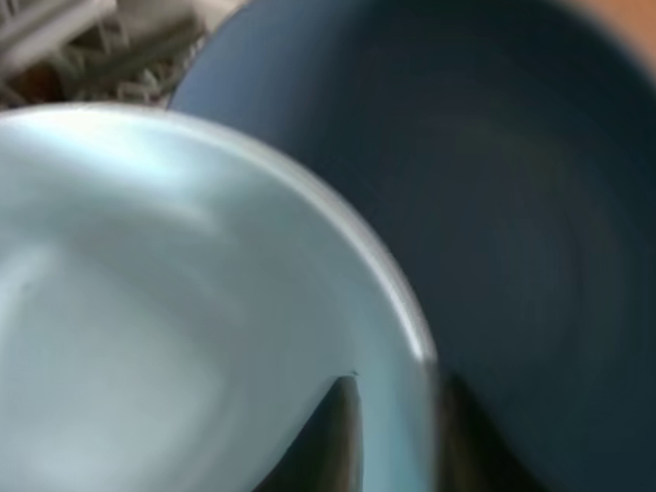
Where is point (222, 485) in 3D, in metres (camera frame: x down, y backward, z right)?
(0.057, -0.125, -0.025)

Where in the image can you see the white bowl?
[98, 297]

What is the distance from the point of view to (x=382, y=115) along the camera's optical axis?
17.0 cm

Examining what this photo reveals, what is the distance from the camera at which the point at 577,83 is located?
119 millimetres

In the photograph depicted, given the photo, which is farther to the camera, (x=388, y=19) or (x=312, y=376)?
(x=388, y=19)

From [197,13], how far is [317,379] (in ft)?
0.734

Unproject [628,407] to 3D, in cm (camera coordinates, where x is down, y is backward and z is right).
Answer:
(4.6, -13.4, 8.5)

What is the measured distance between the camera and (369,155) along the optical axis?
6.91 inches

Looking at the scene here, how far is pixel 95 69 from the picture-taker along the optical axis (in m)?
0.273

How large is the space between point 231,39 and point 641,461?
0.572 feet

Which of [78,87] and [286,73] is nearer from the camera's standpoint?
[286,73]

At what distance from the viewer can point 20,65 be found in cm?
22.8

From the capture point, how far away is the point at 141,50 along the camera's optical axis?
0.271m

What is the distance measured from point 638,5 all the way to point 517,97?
42.3 centimetres

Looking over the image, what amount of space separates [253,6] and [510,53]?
0.258 ft

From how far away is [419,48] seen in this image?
0.150 m

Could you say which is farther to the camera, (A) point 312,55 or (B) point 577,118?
(A) point 312,55

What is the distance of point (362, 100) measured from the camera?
17.0 cm
